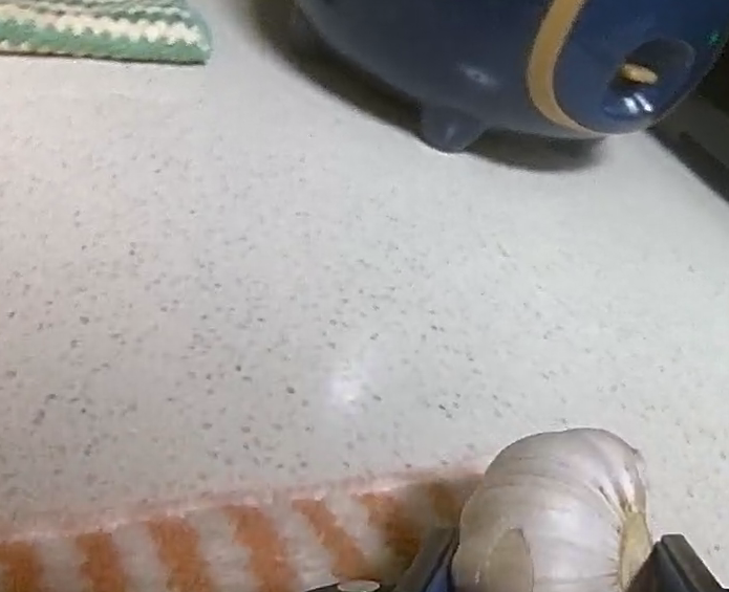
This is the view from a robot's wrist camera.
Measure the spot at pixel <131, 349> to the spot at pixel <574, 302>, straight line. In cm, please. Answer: 16.2 centimeters
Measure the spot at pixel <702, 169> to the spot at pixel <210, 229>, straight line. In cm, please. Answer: 34.7 centimeters
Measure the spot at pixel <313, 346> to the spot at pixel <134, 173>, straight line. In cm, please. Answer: 9.3 centimeters
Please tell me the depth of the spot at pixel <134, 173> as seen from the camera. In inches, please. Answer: 10.1 inches
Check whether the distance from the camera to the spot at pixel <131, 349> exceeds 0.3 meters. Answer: No
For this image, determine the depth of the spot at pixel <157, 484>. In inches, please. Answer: 6.5 inches
